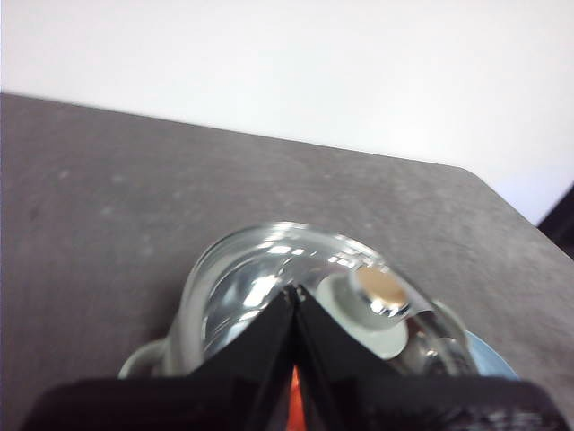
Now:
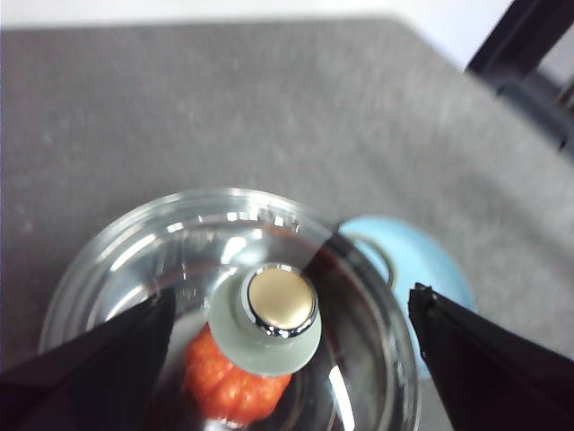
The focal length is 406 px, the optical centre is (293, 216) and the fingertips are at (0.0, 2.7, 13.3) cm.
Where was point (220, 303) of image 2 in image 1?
[328, 291]
